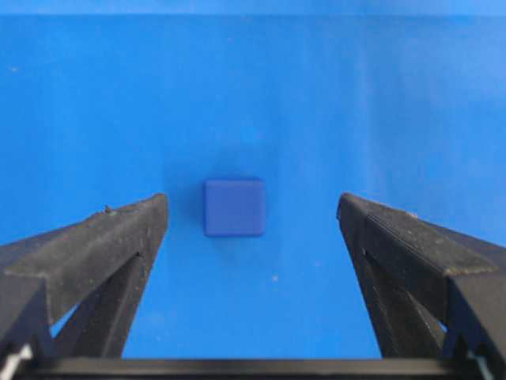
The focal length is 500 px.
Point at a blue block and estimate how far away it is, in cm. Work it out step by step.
Position in the image: (235, 206)
Edges: (203, 207), (265, 207)
Span in the image = 265 − 203 = 62 px
Physical span ≈ 3.8 cm
Distance from the camera = focal length × physical span / span in the image = 500 × 3.8 / 62 = 30.6 cm
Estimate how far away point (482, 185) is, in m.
0.364
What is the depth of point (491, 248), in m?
0.105
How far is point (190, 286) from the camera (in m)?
0.359
